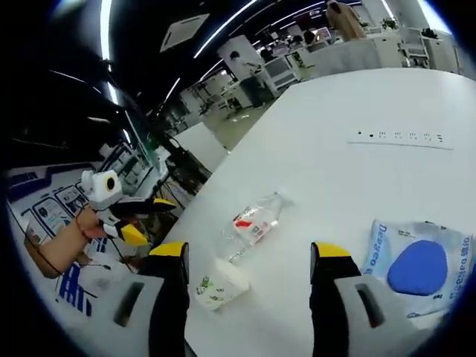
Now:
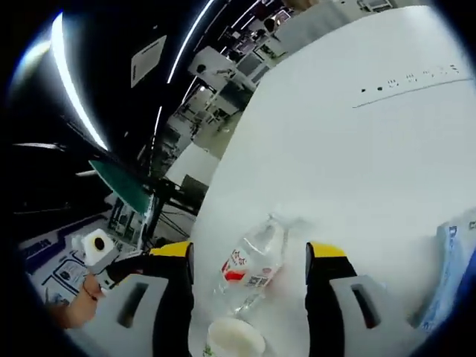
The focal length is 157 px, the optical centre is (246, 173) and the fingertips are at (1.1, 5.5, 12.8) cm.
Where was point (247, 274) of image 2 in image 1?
[253, 223]
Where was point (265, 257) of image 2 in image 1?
[268, 216]
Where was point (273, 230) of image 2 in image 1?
[276, 201]
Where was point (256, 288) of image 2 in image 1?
[254, 237]
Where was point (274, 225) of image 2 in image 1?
[276, 199]
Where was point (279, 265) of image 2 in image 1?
[272, 224]
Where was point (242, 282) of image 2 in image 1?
[247, 229]
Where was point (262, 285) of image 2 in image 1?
[258, 237]
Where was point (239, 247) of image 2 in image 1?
[251, 205]
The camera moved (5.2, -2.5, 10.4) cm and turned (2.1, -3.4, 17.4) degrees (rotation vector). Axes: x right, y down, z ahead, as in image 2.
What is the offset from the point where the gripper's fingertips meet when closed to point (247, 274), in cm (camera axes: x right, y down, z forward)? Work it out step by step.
In image 1: (253, 223)
Lens distortion: too large to triangulate
Depth ≈ 14.4 cm
Right of the camera ≈ 0.1 cm
Down from the camera ≈ 10.9 cm
From the fingertips = (right, down, depth) - fingertips = (0.1, 10.9, 14.4) - (1.1, 5.5, 12.8) = (-1.0, 5.4, 1.6) cm
Between the fingers? no
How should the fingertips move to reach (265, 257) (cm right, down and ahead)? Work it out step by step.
In image 1: (268, 216)
Lens distortion: too large to triangulate
Depth ≈ 15.1 cm
Right of the camera ≈ 2.1 cm
Down from the camera ≈ 9.1 cm
From the fingertips = (right, down, depth) - fingertips = (2.1, 9.1, 15.1) - (1.1, 5.5, 12.8) = (1.0, 3.6, 2.3) cm
Between the fingers? no
